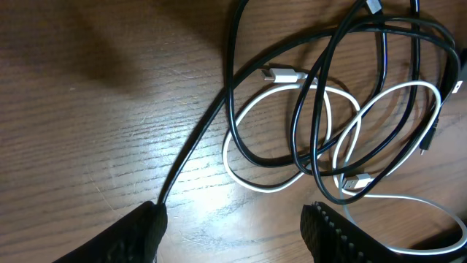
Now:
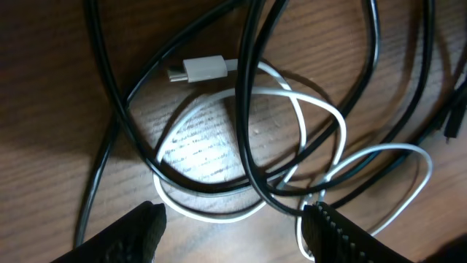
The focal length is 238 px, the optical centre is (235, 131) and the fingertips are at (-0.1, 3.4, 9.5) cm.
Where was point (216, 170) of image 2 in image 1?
[268, 149]
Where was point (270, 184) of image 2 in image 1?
[303, 165]
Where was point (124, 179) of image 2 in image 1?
[209, 145]
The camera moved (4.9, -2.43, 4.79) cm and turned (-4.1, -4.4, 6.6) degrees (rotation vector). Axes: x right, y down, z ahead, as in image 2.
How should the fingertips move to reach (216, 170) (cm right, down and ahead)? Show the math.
Same point in image 1: (268, 149)
Lens distortion: small
With the camera's turn undone = (268, 149) rotated by (4.1, 4.4, -6.6) degrees = (288, 127)
Shift in x = 288 - 216 = 72 px
Pixels from centre = 288 - 235 = 53 px
Depth = (focal length * move right - pixels from centre * move ahead) / shift = (238 * 4.9 - 53 * 4.79) / 72 = (1166.2 - 253.87) / 72 = 912.33 / 72 = 12.7 cm
Right of the camera = (x - centre x) * depth / focal length = (216 - 235) * 12.7 / 238 = -1.0 cm
Down from the camera = (y - centre y) * depth / focal length = (170 - 131) * 12.7 / 238 = 2.1 cm
Offset = (right, down, depth) - fingertips = (-1.0, 2.1, 12.7) - (-0.1, 3.4, 9.5) = (-0.9, -1.3, 3.2) cm
Is that point where the fingertips would close? no
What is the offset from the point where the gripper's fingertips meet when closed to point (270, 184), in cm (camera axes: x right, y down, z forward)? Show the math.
Same point in image 1: (303, 165)
Lens distortion: small
With the camera's turn undone = (303, 165) rotated by (4.1, 4.4, -6.6) degrees = (325, 139)
Shift in x = 325 - 270 = 55 px
Pixels from centre = 325 - 235 = 90 px
Depth = (focal length * move right - pixels from centre * move ahead) / shift = (238 * 4.9 - 90 * 4.79) / 55 = (1166.2 - 431.1) / 55 = 735.1 / 55 = 13.4 cm
Right of the camera = (x - centre x) * depth / focal length = (270 - 235) * 13.4 / 238 = 2.0 cm
Down from the camera = (y - centre y) * depth / focal length = (184 - 131) * 13.4 / 238 = 3.0 cm
Offset = (right, down, depth) - fingertips = (2.0, 3.0, 13.4) - (-0.1, 3.4, 9.5) = (2.1, -0.4, 3.9) cm
Is that point where the fingertips would close? no
